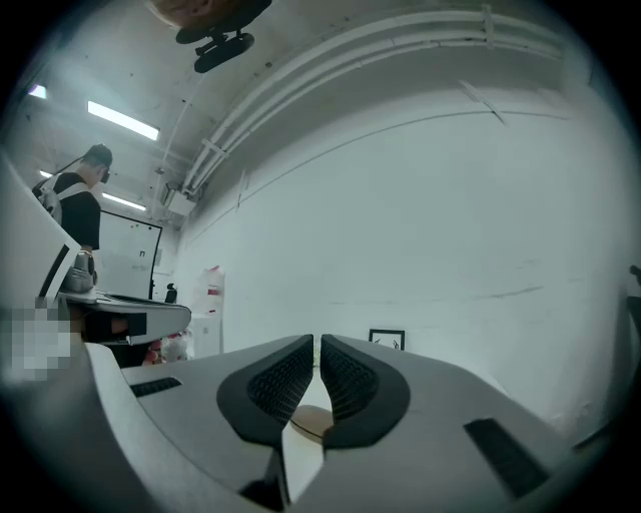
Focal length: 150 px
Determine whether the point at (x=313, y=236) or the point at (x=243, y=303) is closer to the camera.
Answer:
the point at (x=313, y=236)
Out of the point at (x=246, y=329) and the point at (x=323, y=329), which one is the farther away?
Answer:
the point at (x=246, y=329)
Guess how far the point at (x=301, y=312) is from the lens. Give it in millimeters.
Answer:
about 851 millimetres
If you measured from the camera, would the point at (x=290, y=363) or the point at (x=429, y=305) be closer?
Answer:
the point at (x=290, y=363)
